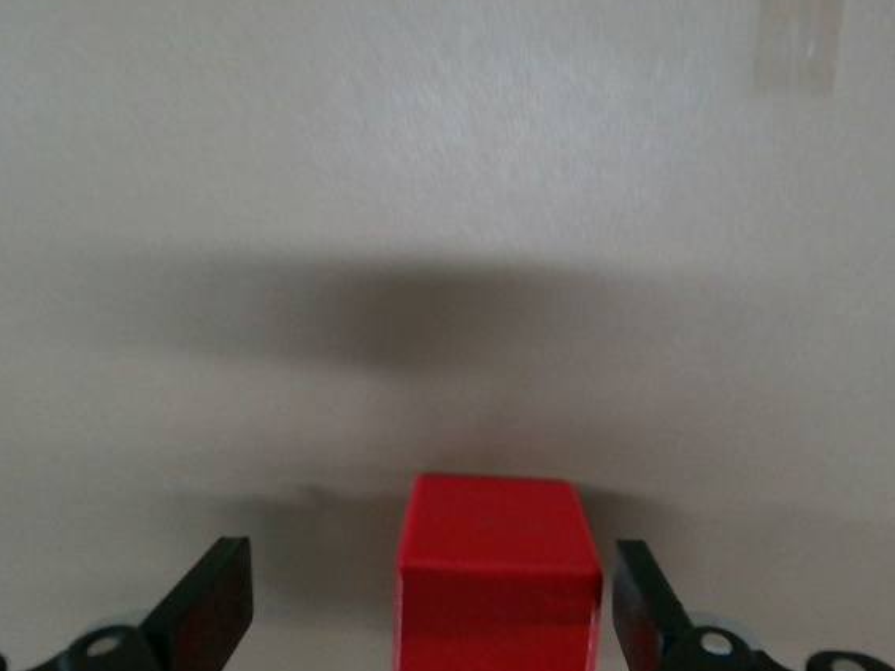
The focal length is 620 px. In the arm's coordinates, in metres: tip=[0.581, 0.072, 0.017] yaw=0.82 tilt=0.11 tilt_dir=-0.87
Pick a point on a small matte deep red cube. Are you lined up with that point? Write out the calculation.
Small matte deep red cube: pixel (499, 586)
Spot straight below the gripper: (434, 553)
Gap right in the picture ~ 0.016 m
Gap up in the picture ~ 0.003 m
Picture right, in the arm's axes = (cos(yaw), sin(yaw)) = (cos(0.82), sin(0.82)) = (0.682, 0.731)
Picture up, in the arm's axes = (-sin(yaw), cos(yaw)) = (-0.731, 0.682)
Move = gap right * picture right + gap up * picture up = 0.016 * (0.682, 0.731) + 0.003 * (-0.731, 0.682) = (0.009, 0.014) m
Goal = tip + move = (0.581, 0.072) + (0.009, 0.014) = (0.590, 0.086) m
Distance to move = sqrt(0.009**2 + 0.014**2) = 0.017 m
Lined up (within 0.02 m)? 0.017 < 0.02, so yes
